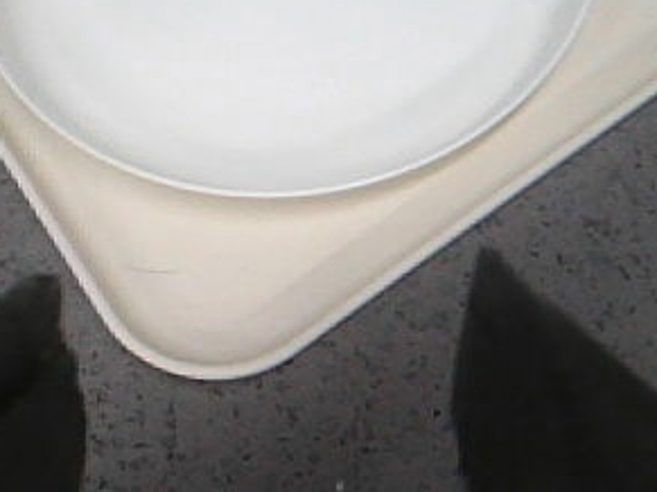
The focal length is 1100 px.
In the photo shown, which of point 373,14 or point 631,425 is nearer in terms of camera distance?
point 631,425

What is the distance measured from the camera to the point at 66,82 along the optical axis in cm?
31.0

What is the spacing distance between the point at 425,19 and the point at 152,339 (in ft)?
0.391

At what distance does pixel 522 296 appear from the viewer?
112 millimetres

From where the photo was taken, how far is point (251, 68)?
0.312m

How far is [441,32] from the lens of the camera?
0.313m

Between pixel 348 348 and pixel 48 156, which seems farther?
pixel 48 156

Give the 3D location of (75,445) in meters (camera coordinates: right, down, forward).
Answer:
(-0.026, 0.020, 0.117)

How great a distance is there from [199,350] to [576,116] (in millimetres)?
120

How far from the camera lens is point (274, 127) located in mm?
305

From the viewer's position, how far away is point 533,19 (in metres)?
0.310

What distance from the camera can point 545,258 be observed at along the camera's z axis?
0.951 ft

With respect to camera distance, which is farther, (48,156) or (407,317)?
(48,156)

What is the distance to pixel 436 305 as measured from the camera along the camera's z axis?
0.941 feet

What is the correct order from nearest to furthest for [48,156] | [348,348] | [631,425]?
[631,425]
[348,348]
[48,156]

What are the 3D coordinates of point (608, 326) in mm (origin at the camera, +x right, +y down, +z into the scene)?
(69, 19, 283)

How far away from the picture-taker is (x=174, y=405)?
11.04 inches

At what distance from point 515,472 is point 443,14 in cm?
22.7

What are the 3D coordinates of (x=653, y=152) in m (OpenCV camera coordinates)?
(0.087, -0.025, 0.300)

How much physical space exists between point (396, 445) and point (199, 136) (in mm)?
98

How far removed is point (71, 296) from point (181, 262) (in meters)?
0.030

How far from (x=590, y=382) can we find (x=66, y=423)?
51mm

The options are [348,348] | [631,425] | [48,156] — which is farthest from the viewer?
[48,156]
